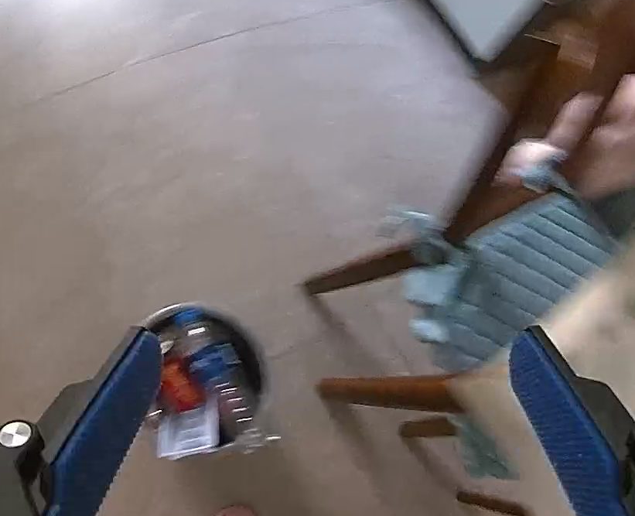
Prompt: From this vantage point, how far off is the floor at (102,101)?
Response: I'd say 94.3 centimeters.

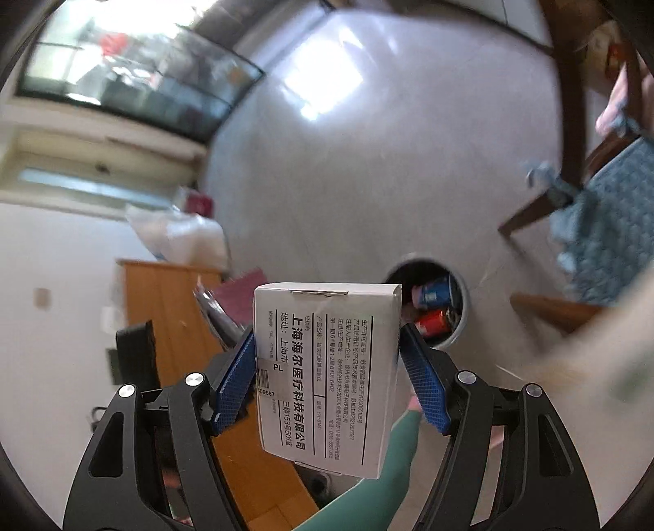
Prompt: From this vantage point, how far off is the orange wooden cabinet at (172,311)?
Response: I'd say 89.0 centimeters.

